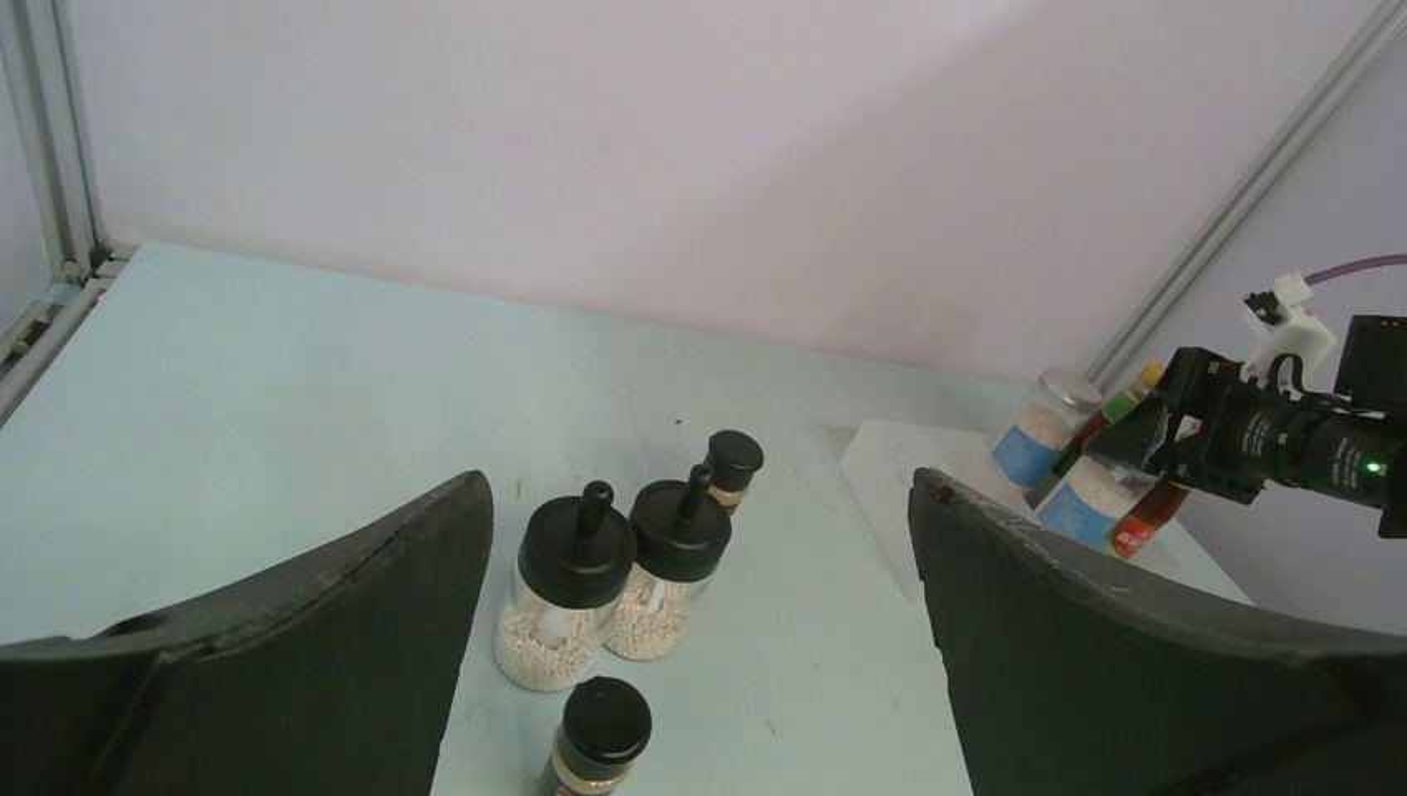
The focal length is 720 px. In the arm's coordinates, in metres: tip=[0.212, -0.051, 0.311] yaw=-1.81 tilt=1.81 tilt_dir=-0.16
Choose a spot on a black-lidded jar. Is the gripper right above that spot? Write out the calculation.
Black-lidded jar: at (603, 733)
Spot straight below the gripper: below the image
Gap right in the image ≈ 0.022 m
Gap up in the image ≈ 0.056 m
Image right, in the arm's axes = (cos(yaw), sin(yaw)) = (cos(-1.81), sin(-1.81)) = (-0.237, -0.972)
Image up, in the arm's axes = (-sin(yaw), cos(yaw)) = (0.972, -0.237)
Move = gap right × image right + gap up × image up = 0.022 × (-0.237, -0.972) + 0.056 × (0.972, -0.237) = (0.049, -0.035) m
Target = tip + move = (0.212, -0.051) + (0.049, -0.035) = (0.261, -0.086) m
Distance to move = √(0.049² + (-0.035)²) = 0.060 m
Lined up (within 0.02 m)? 0.060 ≥ 0.02, so no
